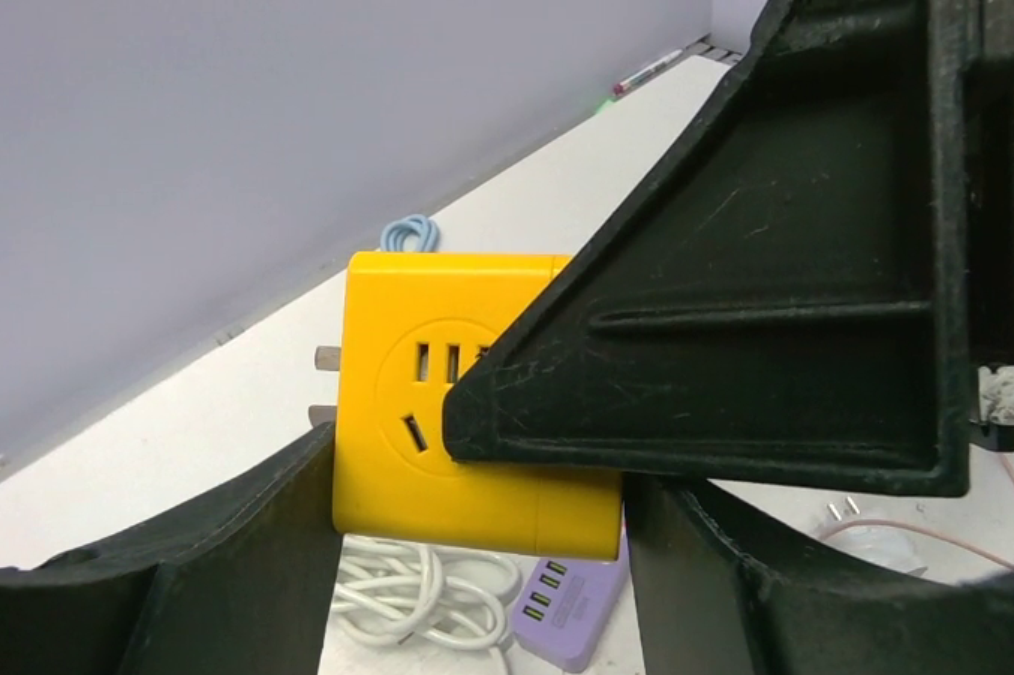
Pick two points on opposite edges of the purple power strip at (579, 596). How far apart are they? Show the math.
True size ≈ 5.2 cm
Opposite edges: (532, 575), (611, 611)
Size in the image = √((611 − 532)² + (611 − 575)²) = 87 px
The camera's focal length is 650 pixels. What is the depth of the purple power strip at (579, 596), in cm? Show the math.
Distance = focal length × true size ÷ size in the image = 650 × 5.2 ÷ 87 = 38.9 cm
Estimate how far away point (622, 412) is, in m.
0.108
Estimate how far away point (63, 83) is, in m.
0.464
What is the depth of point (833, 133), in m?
0.095
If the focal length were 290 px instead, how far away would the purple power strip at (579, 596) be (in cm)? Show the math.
Distance = focal length × true size ÷ size in the image = 290 × 5.2 ÷ 87 = 17.3 cm
